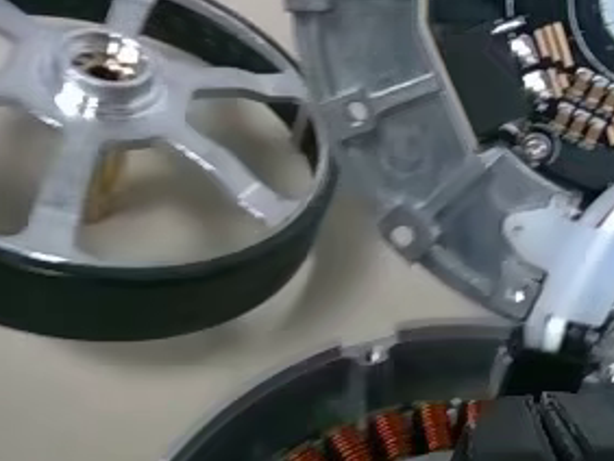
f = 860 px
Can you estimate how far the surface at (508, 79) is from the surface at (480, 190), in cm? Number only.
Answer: 1.5
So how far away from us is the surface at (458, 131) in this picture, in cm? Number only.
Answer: 11.6
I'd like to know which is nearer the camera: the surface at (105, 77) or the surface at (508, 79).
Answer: surface at (508, 79)
